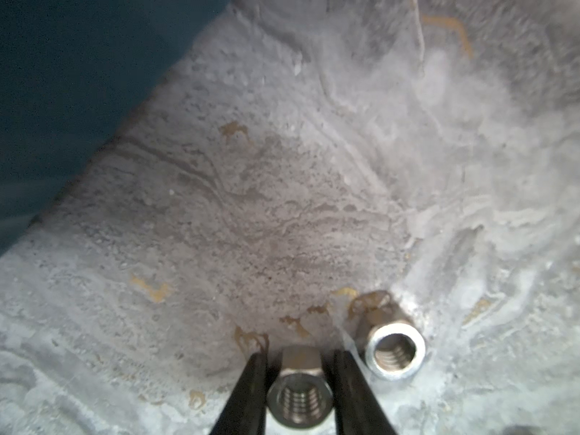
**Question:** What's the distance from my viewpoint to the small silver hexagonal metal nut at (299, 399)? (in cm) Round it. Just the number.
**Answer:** 9

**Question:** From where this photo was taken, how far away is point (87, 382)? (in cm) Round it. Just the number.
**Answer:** 10

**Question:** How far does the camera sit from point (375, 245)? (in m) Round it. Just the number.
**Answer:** 0.08

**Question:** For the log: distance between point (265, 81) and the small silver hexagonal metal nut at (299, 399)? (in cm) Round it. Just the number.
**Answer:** 10

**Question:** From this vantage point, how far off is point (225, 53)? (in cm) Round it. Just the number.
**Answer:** 8

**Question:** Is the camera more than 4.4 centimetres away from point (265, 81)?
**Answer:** Yes

